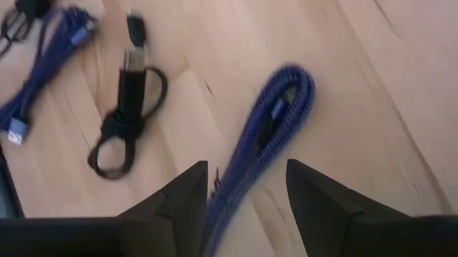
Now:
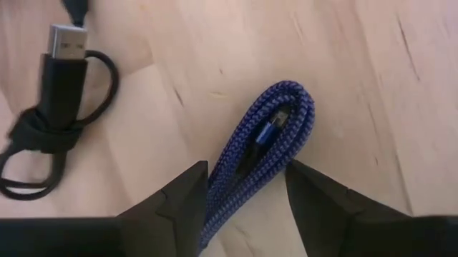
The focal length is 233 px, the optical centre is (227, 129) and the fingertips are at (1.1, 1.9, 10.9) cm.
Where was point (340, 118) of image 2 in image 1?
[340, 85]
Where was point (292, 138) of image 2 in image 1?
[297, 113]
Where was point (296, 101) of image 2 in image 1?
[298, 81]
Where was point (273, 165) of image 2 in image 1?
[282, 138]
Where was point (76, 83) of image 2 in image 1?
[140, 88]
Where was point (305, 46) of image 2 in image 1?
[300, 34]
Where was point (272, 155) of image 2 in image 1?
[281, 129]
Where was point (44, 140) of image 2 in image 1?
[121, 130]
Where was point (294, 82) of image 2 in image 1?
[295, 65]
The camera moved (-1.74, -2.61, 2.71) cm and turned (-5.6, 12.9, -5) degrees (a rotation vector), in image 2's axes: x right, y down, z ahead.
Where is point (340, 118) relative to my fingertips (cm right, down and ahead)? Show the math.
In image 1: (340, 85)
Lens distortion: small
Without the rotation = (340, 85) rotated by (5.6, -12.9, 5) degrees = (286, 73)
Parallax in x = 286 - 340 = -54 px
Pixels from centre = 286 - 227 = 59 px
Depth = (focal length · move right - pixels from centre · move ahead) / parallax = (233 · (-1.74) - 59 · 2.71) / (-54) = (-405.42 - 159.89) / (-54) = -565.31 / (-54) = 10.5 cm
Right of the camera = (x - centre x) · depth / focal length = (340 - 227) · 10.5 / 233 = 5.1 cm
Down from the camera = (y - centre y) · depth / focal length = (118 - 129) · 10.5 / 233 = -0.5 cm
From the fingertips = (right, down, depth) - fingertips = (5.1, -0.5, 10.5) - (1.1, 1.9, 10.9) = (4.0, -2.4, -0.4) cm
Is that point where the fingertips would close? no
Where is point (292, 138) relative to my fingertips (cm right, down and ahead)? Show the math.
In image 1: (297, 113)
Lens distortion: small
Without the rotation = (297, 113) rotated by (5.6, -12.9, 5) degrees = (245, 95)
Parallax in x = 245 - 292 = -47 px
Pixels from centre = 245 - 227 = 18 px
Depth = (focal length · move right - pixels from centre · move ahead) / parallax = (233 · (-1.74) - 18 · 2.71) / (-47) = (-405.42 - 48.78) / (-47) = -454.2 / (-47) = 9.7 cm
Right of the camera = (x - centre x) · depth / focal length = (292 - 227) · 9.7 / 233 = 2.7 cm
Down from the camera = (y - centre y) · depth / focal length = (138 - 129) · 9.7 / 233 = 0.4 cm
From the fingertips = (right, down, depth) - fingertips = (2.7, 0.4, 9.7) - (1.1, 1.9, 10.9) = (1.6, -1.5, -1.2) cm
Is that point where the fingertips would close? no
